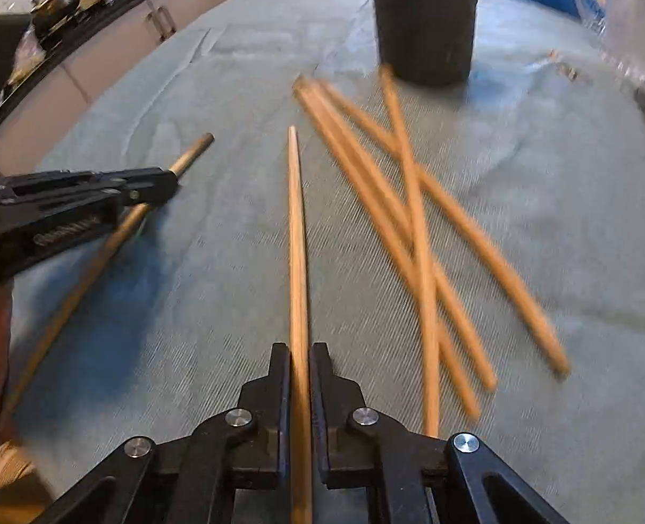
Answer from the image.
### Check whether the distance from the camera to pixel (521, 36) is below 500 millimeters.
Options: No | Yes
Yes

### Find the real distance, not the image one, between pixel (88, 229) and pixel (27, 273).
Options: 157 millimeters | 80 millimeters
157 millimeters

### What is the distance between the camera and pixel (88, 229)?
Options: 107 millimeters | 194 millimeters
107 millimeters

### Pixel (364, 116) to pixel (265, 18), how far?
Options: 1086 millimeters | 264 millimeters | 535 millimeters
264 millimeters

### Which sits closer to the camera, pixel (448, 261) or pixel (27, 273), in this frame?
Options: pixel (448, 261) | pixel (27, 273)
pixel (448, 261)

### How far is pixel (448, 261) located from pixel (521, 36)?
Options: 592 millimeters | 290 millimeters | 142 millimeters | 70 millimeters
290 millimeters

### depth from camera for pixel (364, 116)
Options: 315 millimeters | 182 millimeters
182 millimeters

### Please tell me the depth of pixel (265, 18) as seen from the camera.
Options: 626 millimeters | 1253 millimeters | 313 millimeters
313 millimeters

